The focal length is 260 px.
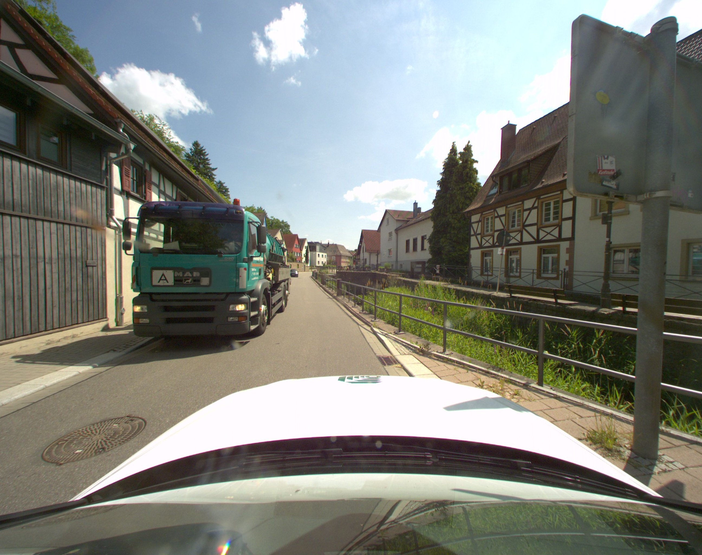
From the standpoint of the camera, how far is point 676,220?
10061 millimetres

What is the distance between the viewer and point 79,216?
611 cm

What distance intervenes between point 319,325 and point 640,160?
280 inches

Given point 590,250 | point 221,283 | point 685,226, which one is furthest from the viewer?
point 590,250

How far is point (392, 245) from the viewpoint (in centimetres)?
4143

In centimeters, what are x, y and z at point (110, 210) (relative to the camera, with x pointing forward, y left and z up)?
(695, 648, 169)

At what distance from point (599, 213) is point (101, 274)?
19052 mm

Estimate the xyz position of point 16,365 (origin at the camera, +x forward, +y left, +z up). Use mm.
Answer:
(4297, 5561, -1452)

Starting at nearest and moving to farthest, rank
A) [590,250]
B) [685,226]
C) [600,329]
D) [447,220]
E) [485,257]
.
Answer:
1. [600,329]
2. [685,226]
3. [590,250]
4. [485,257]
5. [447,220]

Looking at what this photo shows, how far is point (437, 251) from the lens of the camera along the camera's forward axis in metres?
25.8

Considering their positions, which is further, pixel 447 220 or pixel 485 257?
pixel 447 220

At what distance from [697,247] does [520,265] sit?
23.6ft

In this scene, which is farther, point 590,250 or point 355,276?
point 355,276

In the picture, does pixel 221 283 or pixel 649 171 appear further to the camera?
pixel 221 283

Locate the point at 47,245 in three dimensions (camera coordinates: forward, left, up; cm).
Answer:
(527, 620, 59)

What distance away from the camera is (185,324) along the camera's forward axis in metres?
5.61

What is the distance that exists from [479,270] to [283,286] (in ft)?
51.3

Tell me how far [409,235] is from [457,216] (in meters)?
11.9

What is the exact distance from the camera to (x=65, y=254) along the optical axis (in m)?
5.66

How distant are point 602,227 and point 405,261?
2528 centimetres

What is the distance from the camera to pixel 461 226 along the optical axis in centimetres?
2345

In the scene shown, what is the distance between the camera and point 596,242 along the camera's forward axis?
12.5 metres

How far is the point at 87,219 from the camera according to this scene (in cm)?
624
